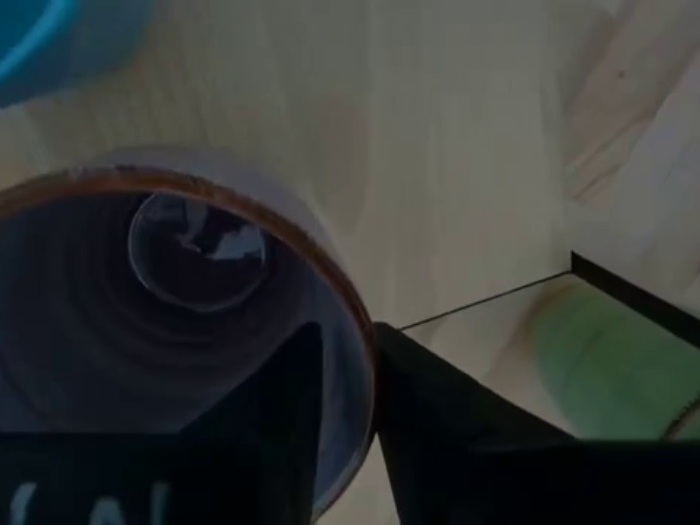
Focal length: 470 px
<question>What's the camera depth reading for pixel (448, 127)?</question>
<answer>About 181 mm.</answer>
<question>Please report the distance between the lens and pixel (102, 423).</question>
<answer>About 115 mm.</answer>
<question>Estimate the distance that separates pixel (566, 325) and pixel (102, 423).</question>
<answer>About 220 mm.</answer>
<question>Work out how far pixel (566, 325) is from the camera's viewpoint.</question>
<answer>About 250 mm.</answer>
